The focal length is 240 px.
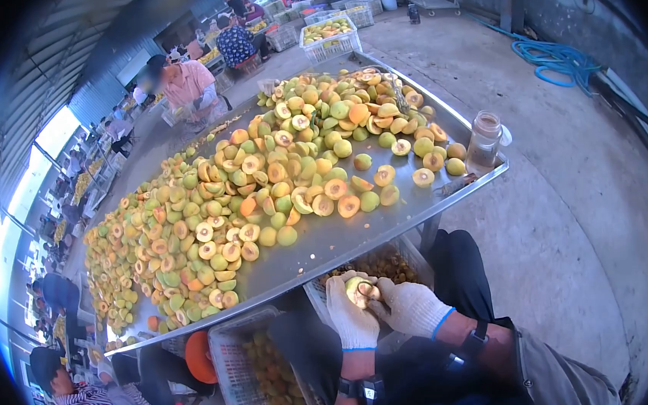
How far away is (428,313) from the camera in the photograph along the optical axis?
321 millimetres

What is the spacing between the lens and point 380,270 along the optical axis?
85.7 cm

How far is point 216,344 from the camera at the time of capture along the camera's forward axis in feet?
2.397

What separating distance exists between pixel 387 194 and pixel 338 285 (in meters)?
0.333

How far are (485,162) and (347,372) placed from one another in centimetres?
63.0

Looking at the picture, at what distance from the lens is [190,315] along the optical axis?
1.962ft

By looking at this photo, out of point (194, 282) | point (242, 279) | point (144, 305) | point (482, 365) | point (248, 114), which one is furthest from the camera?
point (248, 114)

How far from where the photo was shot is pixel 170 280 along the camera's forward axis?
0.624 meters

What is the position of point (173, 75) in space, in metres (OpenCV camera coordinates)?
(-1.193, -1.019, 1.365)

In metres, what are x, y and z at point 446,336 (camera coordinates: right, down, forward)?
(0.193, 0.209, 0.290)

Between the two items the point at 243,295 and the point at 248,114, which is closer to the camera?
the point at 243,295

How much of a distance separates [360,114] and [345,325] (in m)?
0.671

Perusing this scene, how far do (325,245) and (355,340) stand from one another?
338 mm

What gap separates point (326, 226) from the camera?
69.8cm

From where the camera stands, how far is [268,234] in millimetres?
724

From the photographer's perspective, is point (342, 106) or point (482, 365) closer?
point (482, 365)

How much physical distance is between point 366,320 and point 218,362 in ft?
2.336

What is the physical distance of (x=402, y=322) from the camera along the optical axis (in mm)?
335

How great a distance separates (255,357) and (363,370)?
75.6 cm

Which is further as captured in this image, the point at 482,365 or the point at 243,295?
the point at 243,295

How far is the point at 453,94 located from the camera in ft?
4.719

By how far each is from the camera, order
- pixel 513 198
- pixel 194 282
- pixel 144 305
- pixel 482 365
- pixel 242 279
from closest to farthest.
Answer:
1. pixel 482 365
2. pixel 194 282
3. pixel 242 279
4. pixel 144 305
5. pixel 513 198

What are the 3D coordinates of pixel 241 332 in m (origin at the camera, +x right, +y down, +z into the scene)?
(-0.390, 0.587, 0.913)
